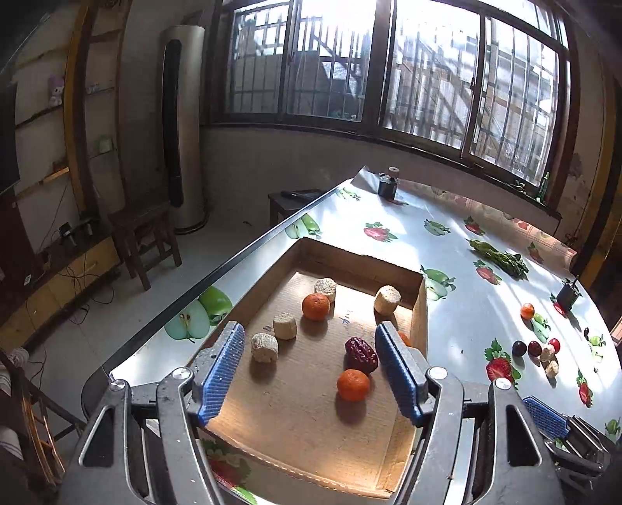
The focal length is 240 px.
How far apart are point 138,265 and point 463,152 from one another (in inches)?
82.19

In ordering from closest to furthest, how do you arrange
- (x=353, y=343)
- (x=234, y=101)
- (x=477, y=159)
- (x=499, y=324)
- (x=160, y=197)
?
(x=353, y=343), (x=499, y=324), (x=477, y=159), (x=160, y=197), (x=234, y=101)

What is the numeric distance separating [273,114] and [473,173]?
1409 mm

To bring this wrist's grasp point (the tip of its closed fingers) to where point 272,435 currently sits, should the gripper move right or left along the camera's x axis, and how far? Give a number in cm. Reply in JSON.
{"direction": "left", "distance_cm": 3.4}

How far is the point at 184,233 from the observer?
182.0 centimetres

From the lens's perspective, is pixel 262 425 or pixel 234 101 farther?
pixel 234 101

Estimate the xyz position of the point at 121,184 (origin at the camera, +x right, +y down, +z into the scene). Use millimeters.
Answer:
(-1402, -577, 1298)

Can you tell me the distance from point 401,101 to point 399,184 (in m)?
0.887

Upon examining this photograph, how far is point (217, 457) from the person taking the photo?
0.145 m

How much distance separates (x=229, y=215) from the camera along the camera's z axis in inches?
79.69

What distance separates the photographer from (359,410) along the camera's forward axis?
0.201 metres

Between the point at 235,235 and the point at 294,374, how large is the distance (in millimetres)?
1761

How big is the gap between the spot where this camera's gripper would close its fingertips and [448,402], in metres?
0.087

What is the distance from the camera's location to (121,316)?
106.2 centimetres

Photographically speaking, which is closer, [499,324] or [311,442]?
[311,442]

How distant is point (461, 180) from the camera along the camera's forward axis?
3.605 feet

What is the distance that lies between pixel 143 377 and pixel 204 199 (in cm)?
213.1

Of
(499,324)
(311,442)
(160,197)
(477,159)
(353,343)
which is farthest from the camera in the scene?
(160,197)

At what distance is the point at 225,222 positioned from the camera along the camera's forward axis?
2030 millimetres

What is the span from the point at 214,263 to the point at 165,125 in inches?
43.63

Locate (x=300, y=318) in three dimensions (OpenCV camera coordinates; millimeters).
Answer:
(-12, 70, 292)

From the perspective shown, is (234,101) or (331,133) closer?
(331,133)

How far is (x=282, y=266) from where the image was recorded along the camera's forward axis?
34.0 centimetres

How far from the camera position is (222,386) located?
0.080 metres

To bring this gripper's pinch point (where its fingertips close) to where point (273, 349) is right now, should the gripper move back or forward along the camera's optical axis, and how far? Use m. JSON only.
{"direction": "forward", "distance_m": 0.097}

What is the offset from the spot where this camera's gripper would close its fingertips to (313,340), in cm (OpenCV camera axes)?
(0.4, 5.6, 13.7)

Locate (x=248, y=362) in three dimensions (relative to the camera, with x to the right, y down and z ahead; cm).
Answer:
(-6.6, 10.7, 23.5)
